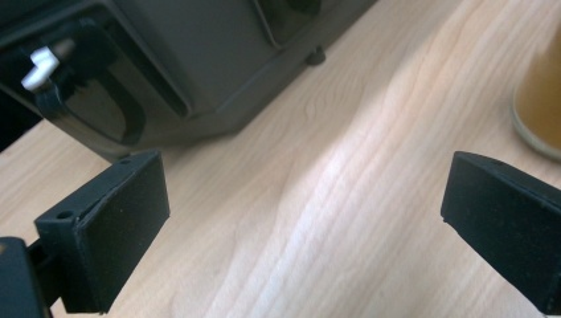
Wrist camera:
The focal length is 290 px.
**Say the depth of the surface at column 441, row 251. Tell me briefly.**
Close to 0.165 metres.

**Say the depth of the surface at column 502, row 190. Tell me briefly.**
Close to 0.071 metres.

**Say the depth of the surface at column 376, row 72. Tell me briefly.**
Close to 0.258 metres.

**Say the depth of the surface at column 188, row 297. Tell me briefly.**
Close to 0.198 metres.

